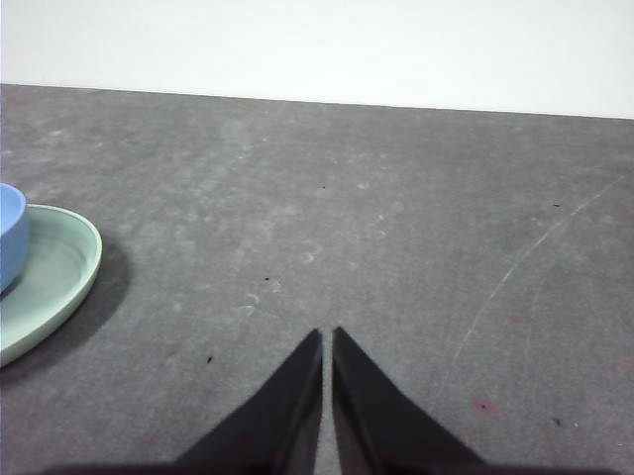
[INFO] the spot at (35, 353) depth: 272mm
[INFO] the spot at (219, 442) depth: 71mm
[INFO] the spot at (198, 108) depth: 669mm
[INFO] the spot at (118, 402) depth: 243mm
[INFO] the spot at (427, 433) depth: 73mm
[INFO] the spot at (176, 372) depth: 261mm
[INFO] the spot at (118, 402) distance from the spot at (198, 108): 516mm
